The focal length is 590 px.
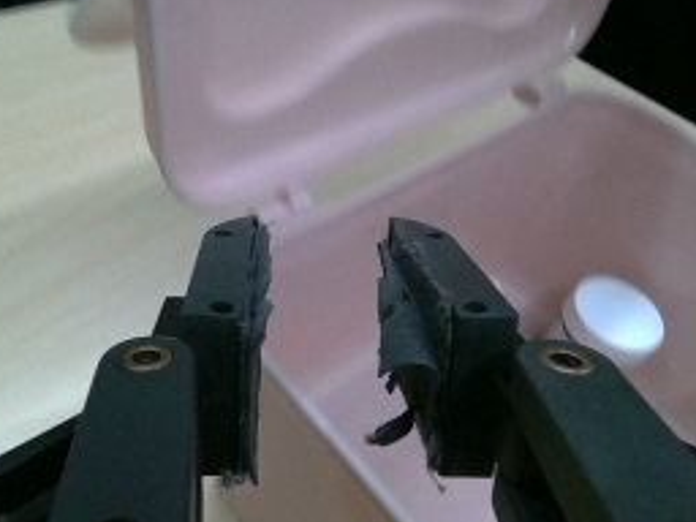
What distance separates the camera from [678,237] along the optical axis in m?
0.28

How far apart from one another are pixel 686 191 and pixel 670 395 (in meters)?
0.11

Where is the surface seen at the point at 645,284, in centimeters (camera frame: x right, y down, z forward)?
(13.9, 1.1, 29.7)

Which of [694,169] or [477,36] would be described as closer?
[477,36]

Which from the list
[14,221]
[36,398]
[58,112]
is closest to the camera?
[36,398]

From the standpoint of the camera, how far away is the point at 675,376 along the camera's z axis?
305 mm

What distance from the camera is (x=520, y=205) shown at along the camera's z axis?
0.31 meters

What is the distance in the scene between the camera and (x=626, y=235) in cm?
29.4

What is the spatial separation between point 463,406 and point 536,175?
236 millimetres

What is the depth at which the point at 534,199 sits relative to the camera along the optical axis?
306mm

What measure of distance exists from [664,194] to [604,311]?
0.06m

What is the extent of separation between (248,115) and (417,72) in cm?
7.8

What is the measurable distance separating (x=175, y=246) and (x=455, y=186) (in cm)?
15.7

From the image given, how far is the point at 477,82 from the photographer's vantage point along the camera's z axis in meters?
0.25

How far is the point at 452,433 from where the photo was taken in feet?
0.27

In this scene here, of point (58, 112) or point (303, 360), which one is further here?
point (58, 112)

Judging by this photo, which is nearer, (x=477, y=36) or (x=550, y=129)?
(x=477, y=36)

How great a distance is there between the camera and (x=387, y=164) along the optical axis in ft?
1.36

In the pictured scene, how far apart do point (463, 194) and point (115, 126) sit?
241mm

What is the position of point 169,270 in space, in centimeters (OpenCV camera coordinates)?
(-9.7, 0.5, 31.1)

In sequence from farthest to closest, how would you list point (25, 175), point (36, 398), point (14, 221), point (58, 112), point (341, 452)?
1. point (58, 112)
2. point (25, 175)
3. point (14, 221)
4. point (36, 398)
5. point (341, 452)

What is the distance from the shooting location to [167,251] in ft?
1.05

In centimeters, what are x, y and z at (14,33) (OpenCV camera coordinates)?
(-25.8, -17.7, 42.3)
